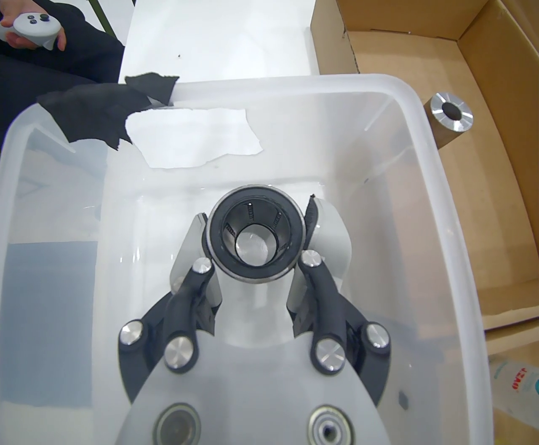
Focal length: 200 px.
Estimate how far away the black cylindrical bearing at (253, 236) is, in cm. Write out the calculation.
Actual size ≈ 5.1 cm
Endpoints: (233, 277), (278, 189)
Apparent size = √((278 - 233)² + (277 - 189)²) = 99 px
Depth = focal length × actual size / apparent size = 200 × 5.1 / 99 = 10.3 cm
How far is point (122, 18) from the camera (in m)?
1.04
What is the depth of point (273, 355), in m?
0.06
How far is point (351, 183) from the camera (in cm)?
14.4
